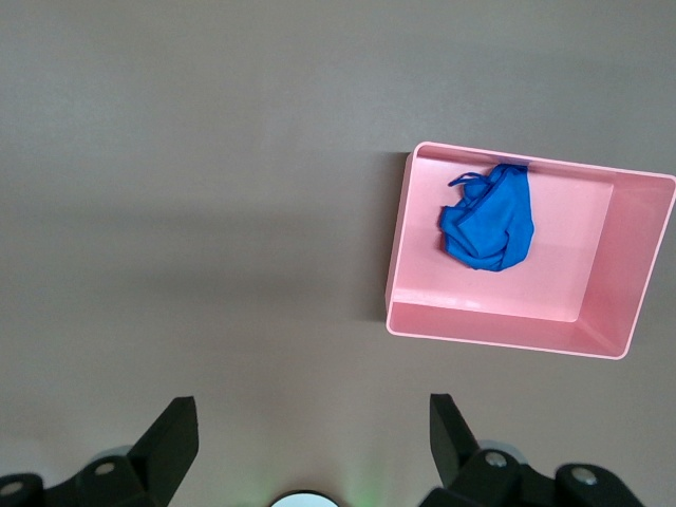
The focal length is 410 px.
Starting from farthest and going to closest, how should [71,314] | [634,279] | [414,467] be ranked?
1. [414,467]
2. [71,314]
3. [634,279]

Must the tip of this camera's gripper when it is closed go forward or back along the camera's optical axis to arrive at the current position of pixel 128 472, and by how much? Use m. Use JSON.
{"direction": "back", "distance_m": 0.061}

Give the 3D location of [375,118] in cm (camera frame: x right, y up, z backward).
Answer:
(4.8, 18.8, -56.2)

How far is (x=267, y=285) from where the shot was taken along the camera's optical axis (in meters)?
0.618

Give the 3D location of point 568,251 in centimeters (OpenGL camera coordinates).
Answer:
(34.0, 0.5, -60.5)

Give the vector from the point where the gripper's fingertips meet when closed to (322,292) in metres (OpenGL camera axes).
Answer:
(-0.016, 0.004, -0.457)

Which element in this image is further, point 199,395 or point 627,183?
point 199,395

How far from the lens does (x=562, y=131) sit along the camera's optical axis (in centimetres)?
56.7

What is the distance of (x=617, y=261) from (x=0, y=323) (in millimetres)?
925

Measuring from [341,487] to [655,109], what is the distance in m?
0.758

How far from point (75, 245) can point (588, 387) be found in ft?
2.733

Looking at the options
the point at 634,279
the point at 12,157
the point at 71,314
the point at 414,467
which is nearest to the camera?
the point at 634,279

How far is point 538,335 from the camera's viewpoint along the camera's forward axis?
576 millimetres

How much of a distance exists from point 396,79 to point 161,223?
1.283ft

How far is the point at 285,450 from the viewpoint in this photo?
2.254 feet

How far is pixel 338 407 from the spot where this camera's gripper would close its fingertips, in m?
0.538

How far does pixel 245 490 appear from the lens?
2.317ft

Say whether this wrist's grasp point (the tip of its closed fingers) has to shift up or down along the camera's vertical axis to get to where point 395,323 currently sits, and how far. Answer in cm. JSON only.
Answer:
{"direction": "down", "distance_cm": 3.3}

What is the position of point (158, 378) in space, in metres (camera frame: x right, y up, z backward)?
(-0.293, -0.199, -0.655)

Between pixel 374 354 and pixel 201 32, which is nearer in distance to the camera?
pixel 201 32

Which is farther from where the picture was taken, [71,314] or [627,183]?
[71,314]

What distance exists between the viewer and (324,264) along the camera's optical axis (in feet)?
2.002

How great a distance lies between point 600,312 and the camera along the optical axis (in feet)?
1.922

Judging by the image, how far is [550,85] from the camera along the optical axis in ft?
1.812

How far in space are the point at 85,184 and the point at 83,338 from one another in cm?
24.3

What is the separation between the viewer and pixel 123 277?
615 millimetres

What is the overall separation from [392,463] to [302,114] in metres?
0.581
